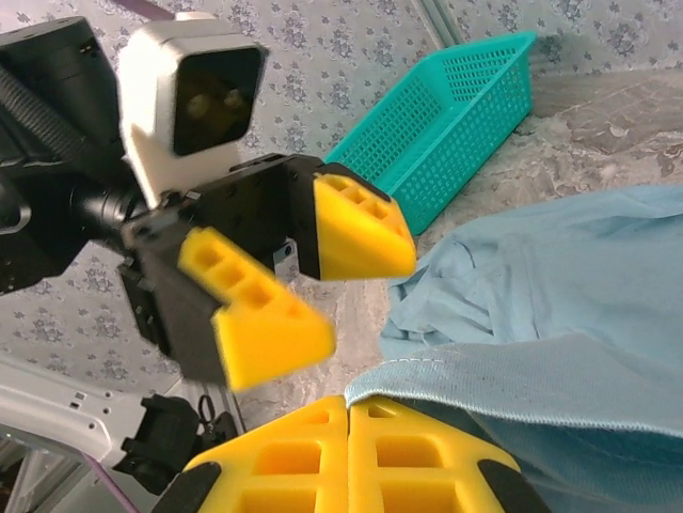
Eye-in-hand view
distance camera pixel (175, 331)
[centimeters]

The z-distance from the camera to pixel (175, 331) is 14.9 centimeters.

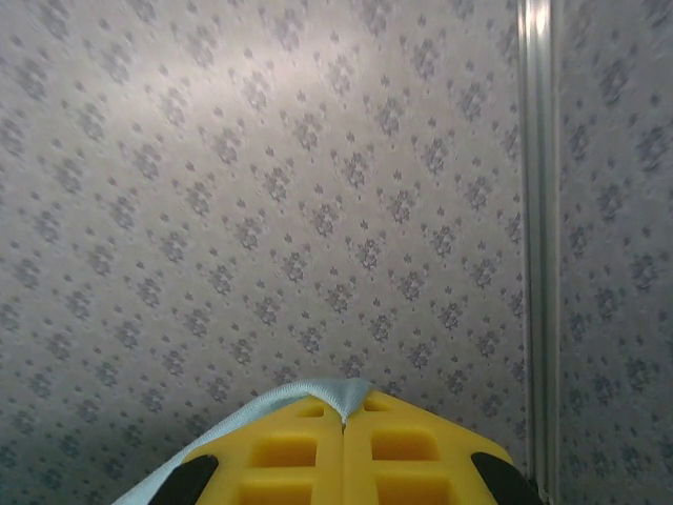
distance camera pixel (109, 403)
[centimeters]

The z-distance from the camera to pixel (109, 403) is 69.9 centimeters.

